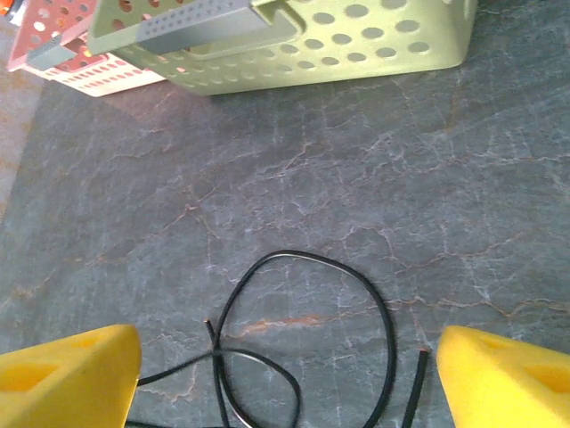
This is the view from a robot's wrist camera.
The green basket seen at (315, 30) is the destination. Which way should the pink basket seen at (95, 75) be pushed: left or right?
Right.
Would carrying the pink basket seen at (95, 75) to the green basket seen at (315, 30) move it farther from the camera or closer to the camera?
Closer.
